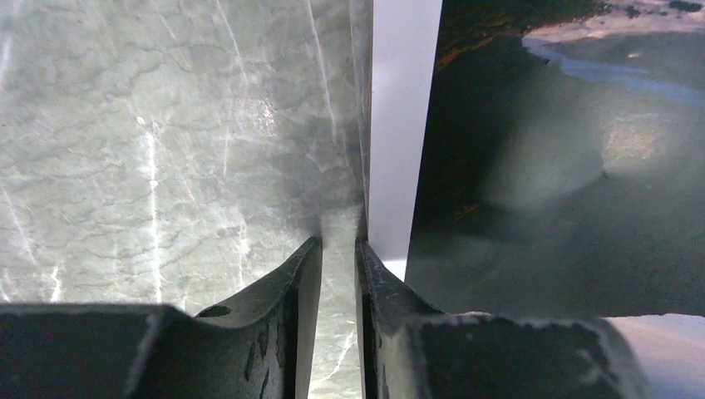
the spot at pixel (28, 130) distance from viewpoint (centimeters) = 11.4
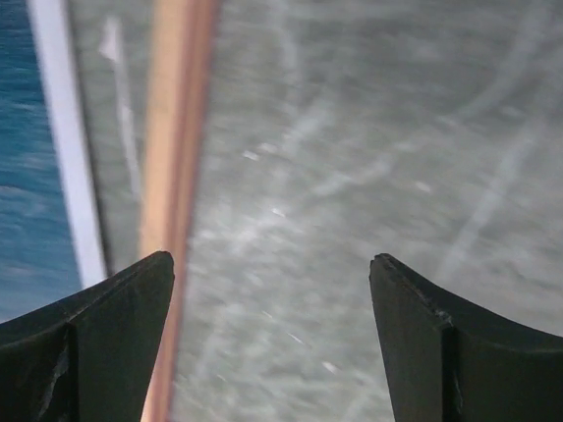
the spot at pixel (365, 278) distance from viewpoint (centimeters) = 24.7
